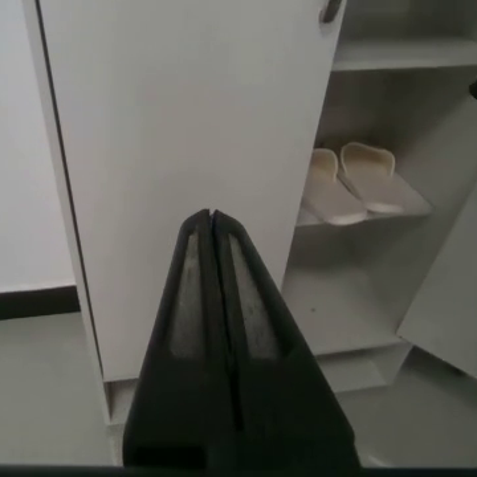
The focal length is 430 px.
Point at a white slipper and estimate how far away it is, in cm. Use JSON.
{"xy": [370, 178], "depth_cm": 66.7}
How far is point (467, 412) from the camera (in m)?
0.779
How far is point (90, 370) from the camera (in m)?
0.835
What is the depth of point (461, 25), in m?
0.565
